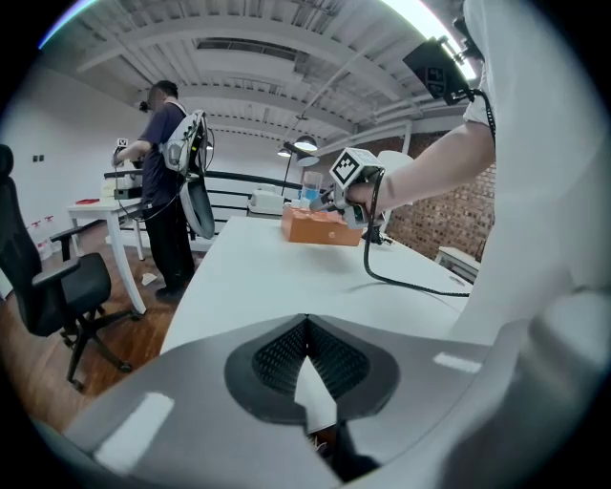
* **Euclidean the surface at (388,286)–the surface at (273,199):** 62 centimeters
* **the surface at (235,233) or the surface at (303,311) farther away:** The surface at (235,233)
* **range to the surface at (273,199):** 69 centimeters
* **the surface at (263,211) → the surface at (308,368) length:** 68 centimeters
